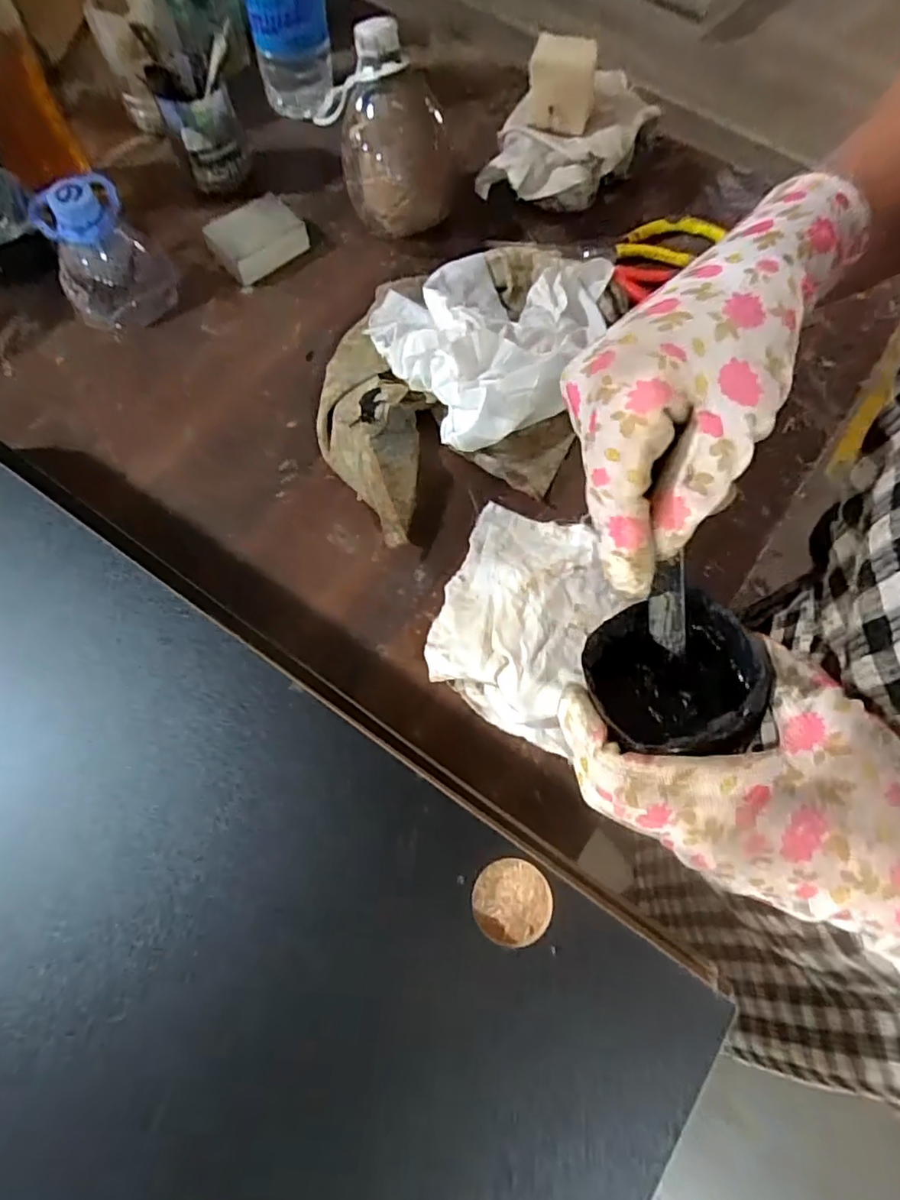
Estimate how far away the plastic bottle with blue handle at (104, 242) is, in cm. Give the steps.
Endpoints: (50, 185), (152, 325)
True span ≈ 13.4 cm
Apparent span = √((152 − 50)² + (325 − 185)²) = 173 px
Focal length ≈ 600 px
Depth = focal length × true span ÷ apparent span = 600 × 13.4 ÷ 173 = 46.5 cm
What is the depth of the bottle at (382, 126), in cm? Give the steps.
Endpoints: (354, 26), (444, 219)
True span ≈ 16.9 cm
Apparent span = √((444 − 354)² + (219 − 26)²) = 213 px
Depth = focal length × true span ÷ apparent span = 600 × 16.9 ÷ 213 = 47.6 cm
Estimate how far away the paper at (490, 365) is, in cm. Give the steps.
Endpoints: (369, 321), (613, 321)
True span ≈ 18.4 cm
Apparent span = 613 − 369 = 244 px
Depth = focal length × true span ÷ apparent span = 600 × 18.4 ÷ 244 = 45.2 cm
